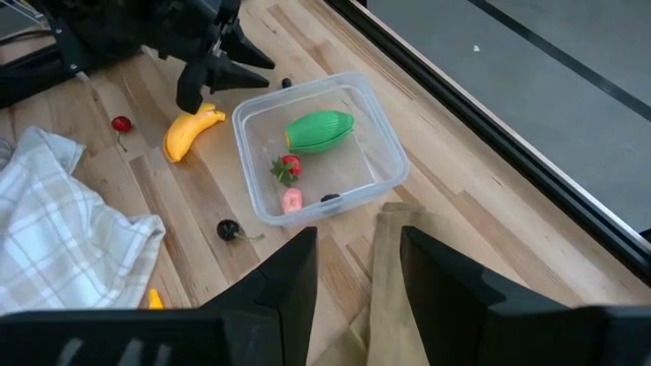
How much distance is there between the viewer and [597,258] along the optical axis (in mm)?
359

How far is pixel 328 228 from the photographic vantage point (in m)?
0.390

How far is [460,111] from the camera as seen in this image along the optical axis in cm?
44.6

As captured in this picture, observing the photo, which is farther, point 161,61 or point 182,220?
point 161,61

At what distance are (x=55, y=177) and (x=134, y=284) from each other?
0.145 meters

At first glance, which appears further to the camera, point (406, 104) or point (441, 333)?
point (406, 104)

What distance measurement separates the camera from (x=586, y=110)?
4.892 feet

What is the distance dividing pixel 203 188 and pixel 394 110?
0.279 meters

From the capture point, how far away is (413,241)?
92mm

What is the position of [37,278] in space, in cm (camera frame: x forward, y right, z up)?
(33.2, -30.0, -9.7)

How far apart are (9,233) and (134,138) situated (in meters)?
0.186

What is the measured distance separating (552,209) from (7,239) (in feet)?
1.932

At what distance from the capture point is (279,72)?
51.2 centimetres

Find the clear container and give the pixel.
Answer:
(381, 137)

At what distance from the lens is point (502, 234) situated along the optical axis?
0.376 metres

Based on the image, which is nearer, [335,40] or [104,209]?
[104,209]

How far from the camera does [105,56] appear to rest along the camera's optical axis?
0.532 m

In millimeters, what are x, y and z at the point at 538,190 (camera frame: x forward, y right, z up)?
(397, 251, -9)
